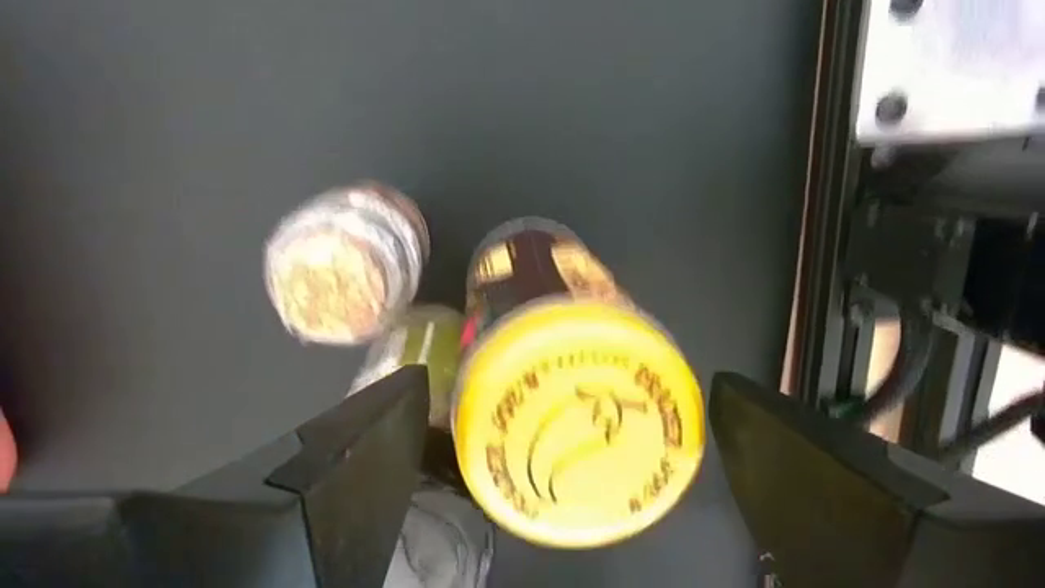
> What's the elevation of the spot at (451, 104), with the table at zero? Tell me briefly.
Its height is 0.0 centimeters.
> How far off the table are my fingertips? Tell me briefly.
I'd estimate 9.6 centimeters.
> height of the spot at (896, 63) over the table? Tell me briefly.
It's 2.0 centimeters up.
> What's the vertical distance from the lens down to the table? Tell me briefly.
The camera is at 19.4 centimeters.
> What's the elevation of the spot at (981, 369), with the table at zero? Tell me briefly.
It's 1.7 centimeters up.
